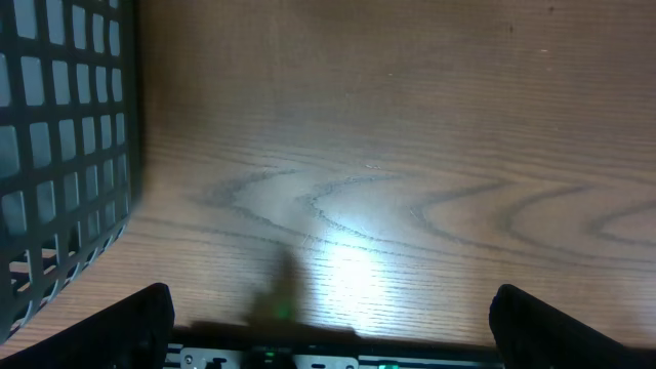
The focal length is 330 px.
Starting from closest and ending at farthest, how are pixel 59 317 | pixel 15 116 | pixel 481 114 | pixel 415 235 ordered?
1. pixel 15 116
2. pixel 481 114
3. pixel 415 235
4. pixel 59 317

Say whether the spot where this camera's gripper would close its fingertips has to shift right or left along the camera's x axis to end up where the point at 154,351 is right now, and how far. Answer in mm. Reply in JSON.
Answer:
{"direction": "left", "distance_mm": 45}

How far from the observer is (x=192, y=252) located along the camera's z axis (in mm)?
364

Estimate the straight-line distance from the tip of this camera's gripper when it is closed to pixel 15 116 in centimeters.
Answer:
19.5

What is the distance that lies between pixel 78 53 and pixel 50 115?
0.050 m

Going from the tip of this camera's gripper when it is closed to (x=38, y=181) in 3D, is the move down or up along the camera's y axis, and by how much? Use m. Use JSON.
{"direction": "up", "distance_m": 0.036}

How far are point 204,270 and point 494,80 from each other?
359 millimetres

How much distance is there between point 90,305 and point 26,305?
0.742 feet

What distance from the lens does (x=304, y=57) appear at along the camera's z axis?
0.312m

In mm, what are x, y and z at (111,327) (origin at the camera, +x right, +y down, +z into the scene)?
(-47, 30, 71)

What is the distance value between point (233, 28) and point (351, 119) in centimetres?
13.8

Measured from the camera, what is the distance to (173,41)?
1.015 feet

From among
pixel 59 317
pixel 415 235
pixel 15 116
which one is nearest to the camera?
pixel 15 116

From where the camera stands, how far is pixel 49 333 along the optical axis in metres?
0.392

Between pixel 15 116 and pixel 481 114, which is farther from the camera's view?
pixel 481 114

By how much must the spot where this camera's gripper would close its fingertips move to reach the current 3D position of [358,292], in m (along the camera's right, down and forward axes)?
(0.033, 0.088, 0.281)

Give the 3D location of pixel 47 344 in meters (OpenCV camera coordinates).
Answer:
(-0.052, 0.029, 0.061)

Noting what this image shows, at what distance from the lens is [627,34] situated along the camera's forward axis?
306mm

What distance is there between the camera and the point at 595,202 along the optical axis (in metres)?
0.347

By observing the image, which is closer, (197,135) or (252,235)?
(197,135)

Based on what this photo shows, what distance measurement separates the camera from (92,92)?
242 millimetres

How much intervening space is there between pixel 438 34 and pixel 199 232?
311 millimetres

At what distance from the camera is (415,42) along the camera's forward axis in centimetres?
30.9

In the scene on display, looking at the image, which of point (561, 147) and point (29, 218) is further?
point (561, 147)

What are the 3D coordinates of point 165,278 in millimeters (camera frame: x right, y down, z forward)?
(-185, 105, 372)

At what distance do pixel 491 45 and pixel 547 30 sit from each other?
52 millimetres

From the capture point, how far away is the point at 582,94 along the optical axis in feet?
1.048
